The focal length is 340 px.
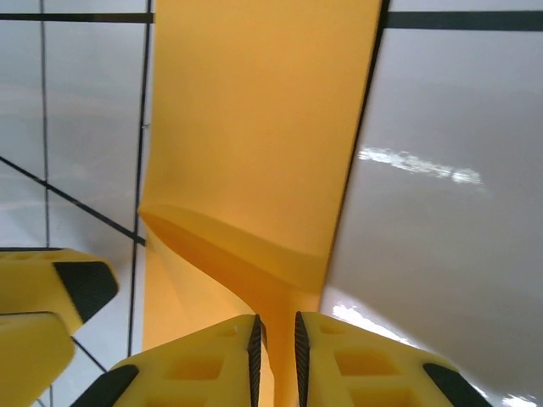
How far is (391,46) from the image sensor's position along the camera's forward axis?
0.286 feet

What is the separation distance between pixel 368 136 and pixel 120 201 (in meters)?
0.131

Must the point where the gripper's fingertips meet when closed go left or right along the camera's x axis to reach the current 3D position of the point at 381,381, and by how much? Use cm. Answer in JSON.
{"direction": "right", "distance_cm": 1.7}

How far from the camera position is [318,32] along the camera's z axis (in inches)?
3.85

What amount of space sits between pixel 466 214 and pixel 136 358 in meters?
0.083

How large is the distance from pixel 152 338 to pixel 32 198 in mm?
145

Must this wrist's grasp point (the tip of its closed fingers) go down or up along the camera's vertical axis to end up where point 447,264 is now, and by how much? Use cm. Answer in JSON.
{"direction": "up", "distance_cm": 1.9}

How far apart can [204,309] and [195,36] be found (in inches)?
4.33

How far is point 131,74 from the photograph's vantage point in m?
0.151

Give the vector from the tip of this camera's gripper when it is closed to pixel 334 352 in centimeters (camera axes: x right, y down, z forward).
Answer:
(1.1, -0.4, -2.4)

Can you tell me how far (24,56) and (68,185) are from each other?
0.296 ft

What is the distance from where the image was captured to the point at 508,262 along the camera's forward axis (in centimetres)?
7.9

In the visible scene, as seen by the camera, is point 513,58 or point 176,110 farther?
point 176,110

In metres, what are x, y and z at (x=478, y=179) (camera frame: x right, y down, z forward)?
(0.050, -0.007, 0.080)

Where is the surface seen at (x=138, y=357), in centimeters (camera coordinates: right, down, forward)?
(-2.7, 3.0, 6.7)

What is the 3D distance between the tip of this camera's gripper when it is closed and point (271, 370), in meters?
0.043

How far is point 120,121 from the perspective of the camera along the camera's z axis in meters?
0.161

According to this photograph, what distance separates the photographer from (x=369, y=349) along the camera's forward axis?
6.9cm

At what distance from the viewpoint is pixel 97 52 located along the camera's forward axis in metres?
0.164

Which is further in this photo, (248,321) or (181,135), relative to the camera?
(181,135)

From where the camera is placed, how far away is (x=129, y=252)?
0.173m

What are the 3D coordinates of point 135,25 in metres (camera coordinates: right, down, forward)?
(-0.059, -0.080, 0.145)

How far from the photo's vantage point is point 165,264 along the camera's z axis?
0.510 feet

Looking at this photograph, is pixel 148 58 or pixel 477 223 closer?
pixel 477 223

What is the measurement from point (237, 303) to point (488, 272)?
0.086 metres
